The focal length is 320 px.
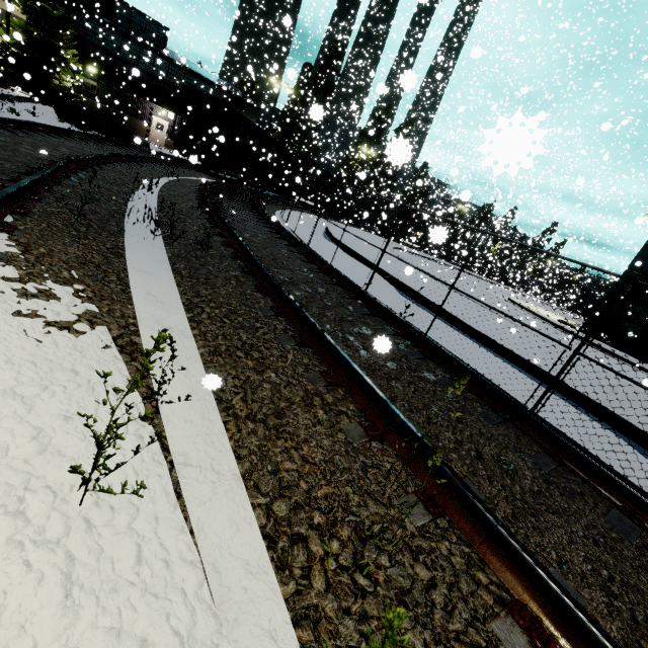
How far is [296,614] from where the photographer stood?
1348mm

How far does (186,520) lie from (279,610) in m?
0.55

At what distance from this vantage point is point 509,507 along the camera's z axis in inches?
92.0

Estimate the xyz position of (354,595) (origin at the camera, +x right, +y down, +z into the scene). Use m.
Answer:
(0.14, 1.22, 1.46)

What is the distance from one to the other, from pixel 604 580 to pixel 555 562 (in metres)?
0.36

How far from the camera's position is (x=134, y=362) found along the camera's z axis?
2.31m

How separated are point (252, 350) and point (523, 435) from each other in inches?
120

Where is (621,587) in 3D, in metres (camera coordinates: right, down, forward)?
(1.88, 1.67, 2.05)

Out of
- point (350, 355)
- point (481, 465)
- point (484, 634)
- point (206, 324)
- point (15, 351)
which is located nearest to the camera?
point (484, 634)

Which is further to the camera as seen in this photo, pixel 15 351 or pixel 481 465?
pixel 481 465

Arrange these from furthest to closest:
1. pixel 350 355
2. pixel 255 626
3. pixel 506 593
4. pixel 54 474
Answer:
pixel 350 355 → pixel 506 593 → pixel 54 474 → pixel 255 626

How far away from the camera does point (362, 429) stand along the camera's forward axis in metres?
2.41

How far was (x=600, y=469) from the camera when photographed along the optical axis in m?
3.04

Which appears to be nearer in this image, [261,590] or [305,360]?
[261,590]

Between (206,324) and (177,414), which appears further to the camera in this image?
(206,324)

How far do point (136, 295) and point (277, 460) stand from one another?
235 centimetres

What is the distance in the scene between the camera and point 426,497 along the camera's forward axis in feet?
6.52

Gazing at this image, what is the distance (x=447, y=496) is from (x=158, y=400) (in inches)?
74.9

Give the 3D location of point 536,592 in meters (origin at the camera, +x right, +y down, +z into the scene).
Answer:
(1.06, 1.34, 1.62)

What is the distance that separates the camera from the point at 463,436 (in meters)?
3.01

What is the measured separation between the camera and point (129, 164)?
10.8 meters

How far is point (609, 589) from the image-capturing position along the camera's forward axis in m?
2.00

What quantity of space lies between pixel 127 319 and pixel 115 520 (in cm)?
186
